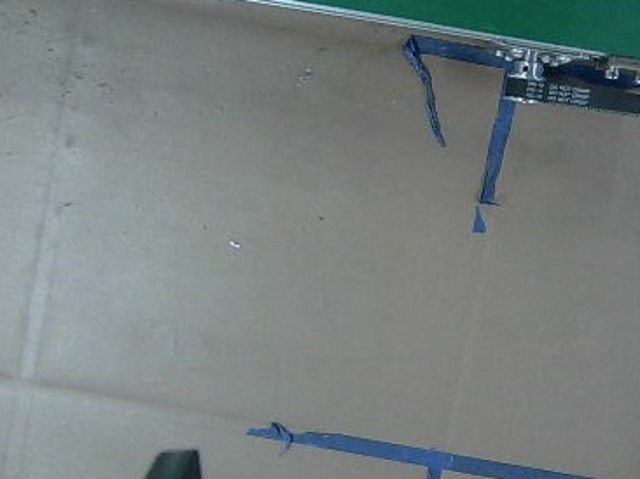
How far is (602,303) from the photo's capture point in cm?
47.5

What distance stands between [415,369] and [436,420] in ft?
0.109

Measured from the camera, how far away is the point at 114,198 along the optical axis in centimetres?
48.5

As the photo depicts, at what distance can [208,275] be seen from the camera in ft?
1.601

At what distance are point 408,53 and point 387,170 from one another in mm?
69

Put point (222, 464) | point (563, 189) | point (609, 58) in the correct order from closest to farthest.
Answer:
point (609, 58) < point (563, 189) < point (222, 464)

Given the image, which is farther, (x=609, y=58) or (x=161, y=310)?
(x=161, y=310)

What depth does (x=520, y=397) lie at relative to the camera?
48.5cm

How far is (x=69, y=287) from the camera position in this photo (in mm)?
495

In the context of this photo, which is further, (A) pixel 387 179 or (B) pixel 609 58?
(A) pixel 387 179

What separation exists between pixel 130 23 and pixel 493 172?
22.7 cm

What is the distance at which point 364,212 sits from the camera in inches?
18.77

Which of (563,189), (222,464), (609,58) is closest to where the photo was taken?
(609,58)

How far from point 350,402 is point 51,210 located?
0.209 metres

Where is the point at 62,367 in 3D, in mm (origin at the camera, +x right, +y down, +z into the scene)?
(-151, 75, 501)

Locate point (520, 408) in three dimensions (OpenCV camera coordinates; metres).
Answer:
(0.119, 0.100, 0.486)

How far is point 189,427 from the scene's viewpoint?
50.1cm

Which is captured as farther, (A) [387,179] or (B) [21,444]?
(B) [21,444]

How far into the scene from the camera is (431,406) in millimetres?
490

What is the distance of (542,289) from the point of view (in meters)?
0.476

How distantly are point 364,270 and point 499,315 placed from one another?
0.084 meters

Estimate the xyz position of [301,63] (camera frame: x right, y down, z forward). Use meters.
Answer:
(-0.011, -0.102, 0.467)

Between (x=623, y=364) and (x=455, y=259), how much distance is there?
4.66 inches
